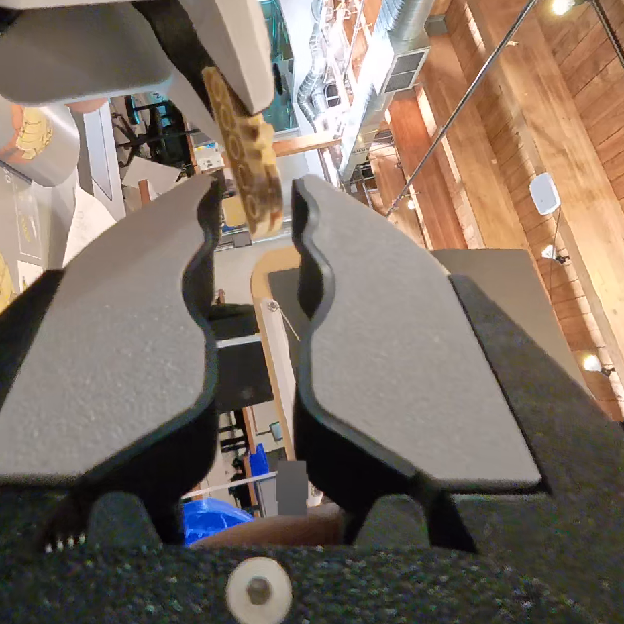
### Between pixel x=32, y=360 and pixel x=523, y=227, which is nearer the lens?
Pixel x=32, y=360

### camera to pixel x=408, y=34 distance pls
4252 mm

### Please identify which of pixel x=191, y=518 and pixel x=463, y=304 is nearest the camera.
Pixel x=463, y=304

